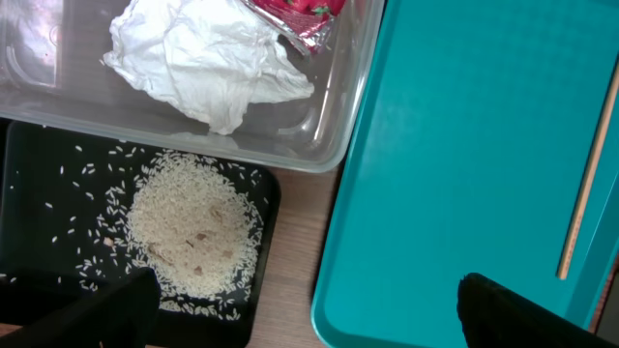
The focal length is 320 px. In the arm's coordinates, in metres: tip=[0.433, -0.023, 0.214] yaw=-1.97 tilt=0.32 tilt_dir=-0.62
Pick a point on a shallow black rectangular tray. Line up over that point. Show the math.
Shallow black rectangular tray: at (37, 260)
Where the gripper would land: (293, 178)
Offset right in the picture ≈ -0.254 m
Offset up in the picture ≈ -0.082 m
Picture right, in the arm's axes = (cos(yaw), sin(yaw)) = (cos(-1.97), sin(-1.97)) = (-0.389, -0.921)
Picture up, in the arm's axes = (-sin(yaw), cos(yaw)) = (0.921, -0.389)
Move = offset right * picture right + offset up * picture up = -0.254 * (-0.389, -0.921) + (-0.082) * (0.921, -0.389) = (0.023, 0.266) m
New position = tip + move = (0.433, -0.023) + (0.023, 0.266) = (0.456, 0.243) m
Distance to move = sqrt(0.023^2 + 0.266^2) = 0.267 m
Lined up already (within 0.02 m)? 0.267 >= 0.02, so no
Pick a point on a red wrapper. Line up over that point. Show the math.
Red wrapper: at (302, 18)
Where the gripper would land: (293, 178)
Offset right in the picture ≈ 0.006 m
Offset up in the picture ≈ 0.138 m
Picture right, in the arm's axes = (cos(yaw), sin(yaw)) = (cos(-1.97), sin(-1.97)) = (-0.389, -0.921)
Picture up, in the arm's axes = (-sin(yaw), cos(yaw)) = (0.921, -0.389)
Move = offset right * picture right + offset up * picture up = 0.006 * (-0.389, -0.921) + 0.138 * (0.921, -0.389) = (0.125, -0.059) m
New position = tip + move = (0.433, -0.023) + (0.125, -0.059) = (0.558, -0.082) m
Distance to move = sqrt(0.125^2 + (-0.059)^2) = 0.138 m
Lined up already (within 0.02 m)? 0.138 >= 0.02, so no
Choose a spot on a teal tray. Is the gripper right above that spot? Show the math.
Teal tray: at (488, 81)
Where the gripper would land: (293, 178)
Offset right in the picture ≈ 0.191 m
Offset up in the picture ≈ 0.097 m
Picture right, in the arm's axes = (cos(yaw), sin(yaw)) = (cos(-1.97), sin(-1.97)) = (-0.389, -0.921)
Picture up, in the arm's axes = (-sin(yaw), cos(yaw)) = (0.921, -0.389)
Move = offset right * picture right + offset up * picture up = 0.191 * (-0.389, -0.921) + 0.097 * (0.921, -0.389) = (0.015, -0.214) m
New position = tip + move = (0.433, -0.023) + (0.015, -0.214) = (0.448, -0.237) m
Distance to move = sqrt(0.015^2 + (-0.214)^2) = 0.215 m
Lined up (within 0.02 m)? 0.215 >= 0.02, so no
